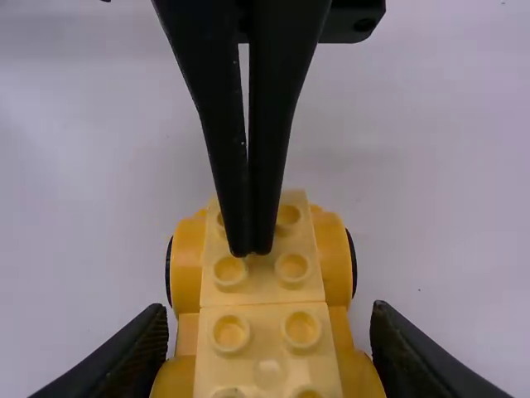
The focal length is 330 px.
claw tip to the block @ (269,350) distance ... 2.7 centimeters
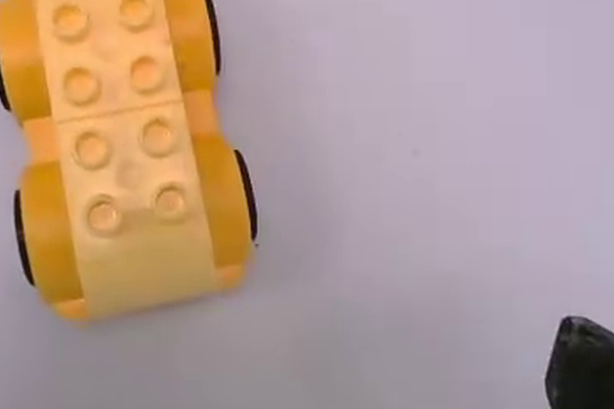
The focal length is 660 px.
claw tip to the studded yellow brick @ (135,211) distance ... 6.4 centimeters
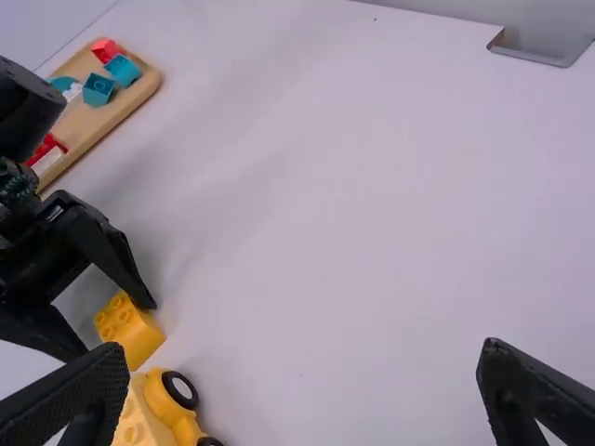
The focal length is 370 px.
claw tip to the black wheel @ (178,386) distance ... 15.9 centimeters
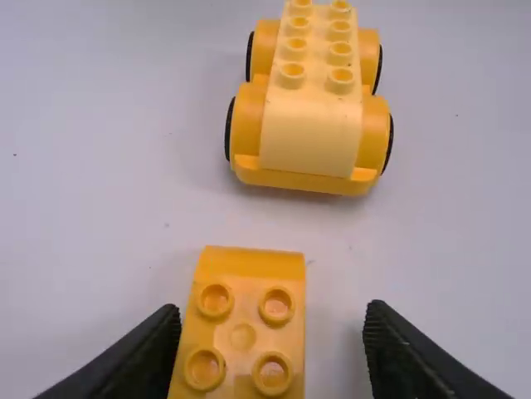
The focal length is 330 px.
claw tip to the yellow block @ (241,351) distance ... 1.9 centimeters
